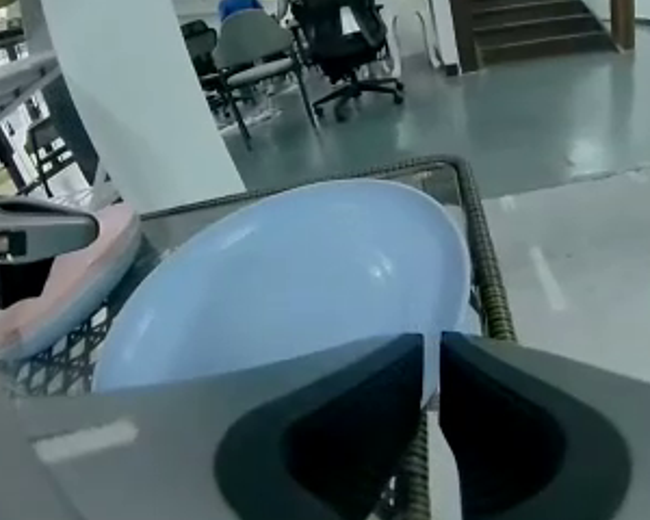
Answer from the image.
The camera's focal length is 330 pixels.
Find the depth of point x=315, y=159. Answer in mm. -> 1612 millimeters.
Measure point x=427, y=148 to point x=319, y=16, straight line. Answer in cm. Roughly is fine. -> 105 centimeters.
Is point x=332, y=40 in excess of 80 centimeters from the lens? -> Yep.
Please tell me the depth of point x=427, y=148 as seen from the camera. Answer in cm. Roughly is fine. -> 133 centimeters.
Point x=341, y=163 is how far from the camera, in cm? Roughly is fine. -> 149 centimeters.
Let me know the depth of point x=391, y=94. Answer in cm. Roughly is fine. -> 206 centimeters.
